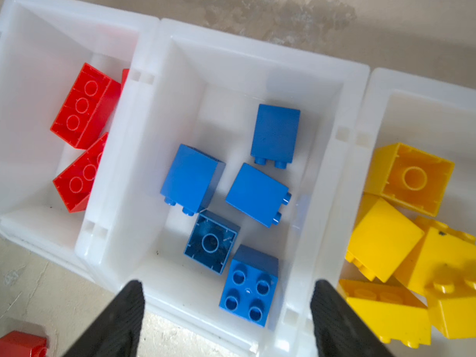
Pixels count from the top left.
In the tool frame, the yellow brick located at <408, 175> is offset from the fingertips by 112 mm to the right, 3 mm up and 73 mm forward.
